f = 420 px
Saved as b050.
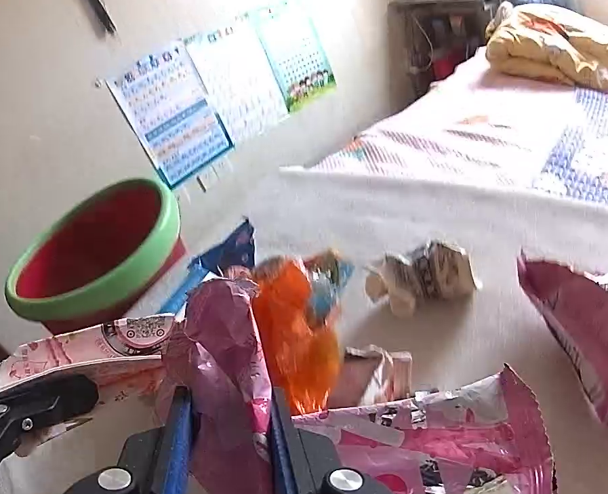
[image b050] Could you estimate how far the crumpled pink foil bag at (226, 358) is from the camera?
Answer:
107 millimetres
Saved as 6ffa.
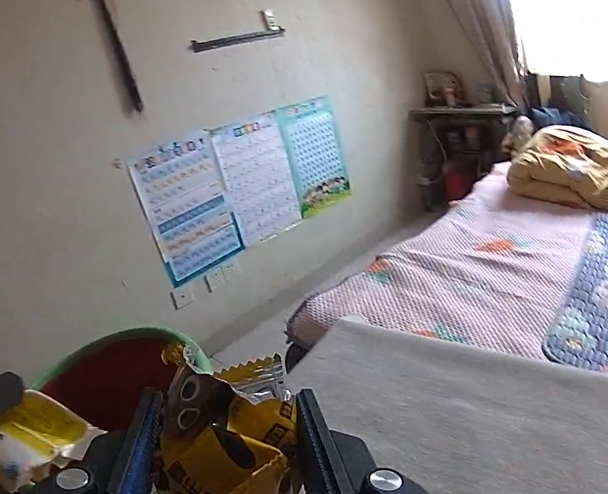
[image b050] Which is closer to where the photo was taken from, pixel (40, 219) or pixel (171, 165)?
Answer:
pixel (40, 219)
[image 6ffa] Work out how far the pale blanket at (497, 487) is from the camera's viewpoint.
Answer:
254 millimetres
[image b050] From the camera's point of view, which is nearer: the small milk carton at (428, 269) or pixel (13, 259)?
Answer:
the small milk carton at (428, 269)
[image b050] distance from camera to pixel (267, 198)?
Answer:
459 millimetres
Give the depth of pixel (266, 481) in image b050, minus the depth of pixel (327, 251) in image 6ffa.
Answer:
-2177 millimetres
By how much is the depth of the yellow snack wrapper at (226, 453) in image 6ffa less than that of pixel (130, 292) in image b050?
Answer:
288 millimetres
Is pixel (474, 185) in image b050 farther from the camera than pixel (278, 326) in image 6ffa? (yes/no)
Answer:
no
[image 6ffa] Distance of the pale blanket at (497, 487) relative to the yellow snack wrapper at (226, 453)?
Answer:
270 millimetres
